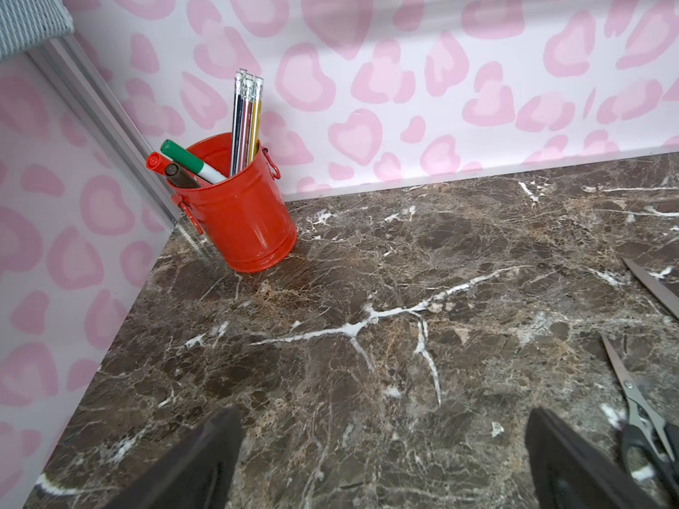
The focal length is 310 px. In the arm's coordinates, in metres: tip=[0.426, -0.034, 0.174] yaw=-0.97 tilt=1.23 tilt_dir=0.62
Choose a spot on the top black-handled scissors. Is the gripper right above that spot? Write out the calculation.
Top black-handled scissors: at (674, 438)
Going straight down, the gripper lands at: (398, 498)
Error right in the picture ≈ 0.190 m
Error up in the picture ≈ 0.028 m
Picture right, in the arm's axes = (cos(yaw), sin(yaw)) = (cos(-0.97), sin(-0.97)) = (0.565, -0.825)
Picture up, in the arm's axes = (-sin(yaw), cos(yaw)) = (0.825, 0.565)
Move = error right × picture right + error up × picture up = 0.190 × (0.565, -0.825) + 0.028 × (0.825, 0.565) = (0.130, -0.141) m
Goal = tip + move = (0.426, -0.034) + (0.130, -0.141) = (0.556, -0.175) m
Distance to move = √(0.130² + (-0.141)²) = 0.192 m
Lined up (within 0.02 m)? 0.192 ≥ 0.02, so no
